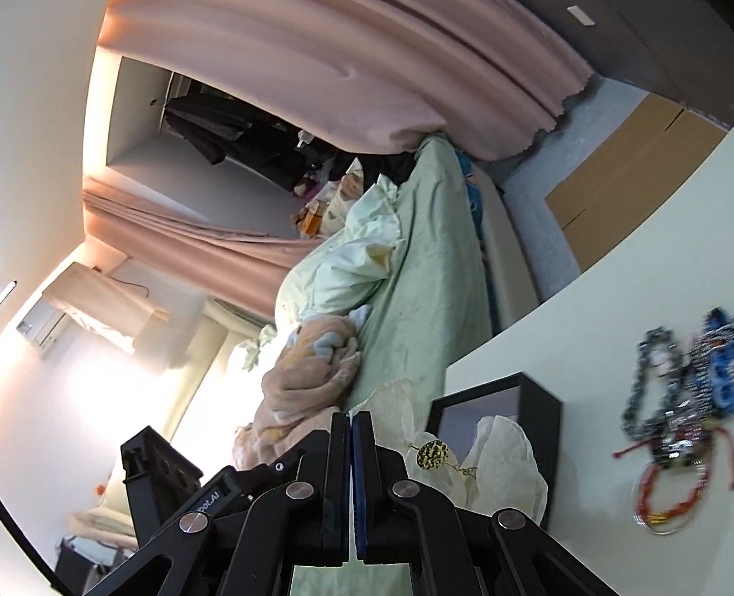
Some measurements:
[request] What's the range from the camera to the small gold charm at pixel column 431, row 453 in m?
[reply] 0.13 meters.
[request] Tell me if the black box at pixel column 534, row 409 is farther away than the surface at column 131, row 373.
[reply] Nope.
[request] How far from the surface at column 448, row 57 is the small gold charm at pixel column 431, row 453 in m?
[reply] 1.50 meters.
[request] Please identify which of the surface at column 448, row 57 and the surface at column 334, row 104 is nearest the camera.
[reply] The surface at column 448, row 57.
